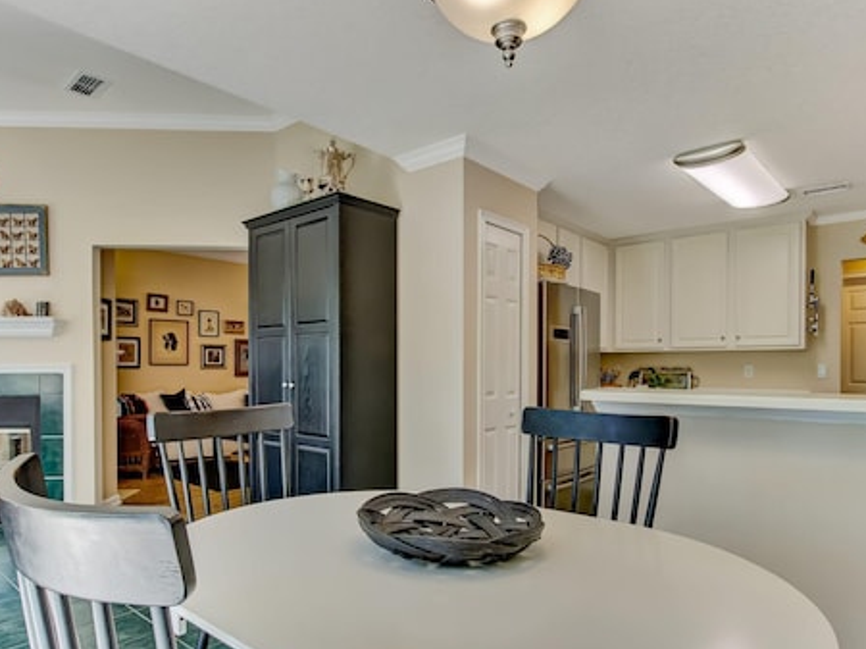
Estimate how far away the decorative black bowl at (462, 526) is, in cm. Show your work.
Endpoints: (360, 526), (544, 526)
Physical span ~ 37.5 cm
Span in the image = 544 - 360 = 184 px
Focal length ~ 570 px
Depth = focal length * physical span / span in the image = 570 * 37.5 / 184 = 116.2 cm
